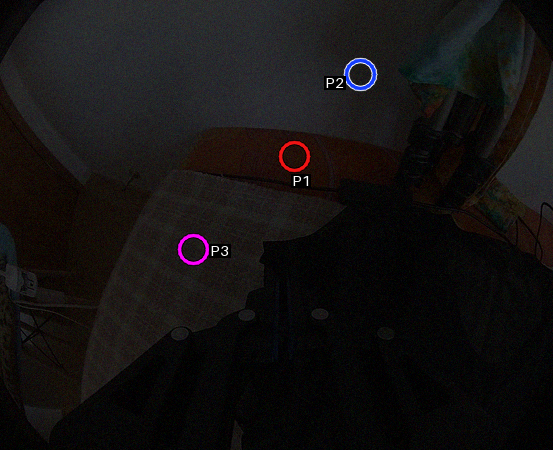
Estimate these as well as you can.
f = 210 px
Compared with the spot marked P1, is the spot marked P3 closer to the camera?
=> yep
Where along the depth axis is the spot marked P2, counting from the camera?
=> 154 mm
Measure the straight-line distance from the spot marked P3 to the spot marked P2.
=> 218 mm
